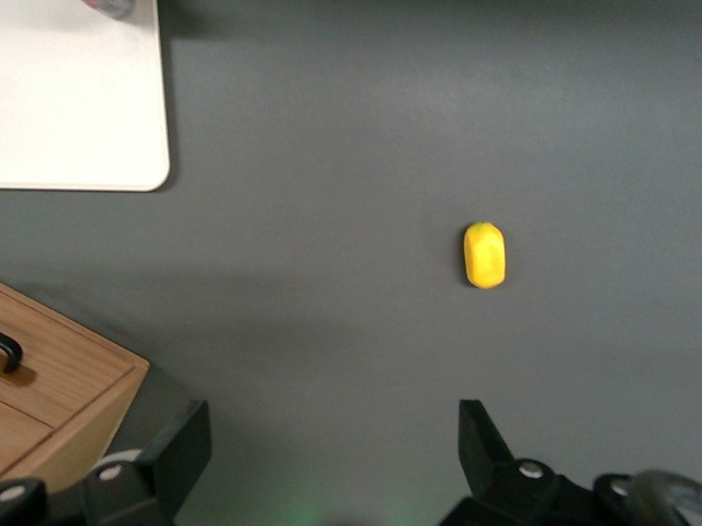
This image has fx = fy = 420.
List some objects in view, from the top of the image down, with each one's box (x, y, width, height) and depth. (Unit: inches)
- white board: [0, 0, 169, 191], 20.0 in
- yellow block: [464, 222, 42, 66], 19.5 in
- wooden drawer box: [0, 285, 148, 206], 18.4 in

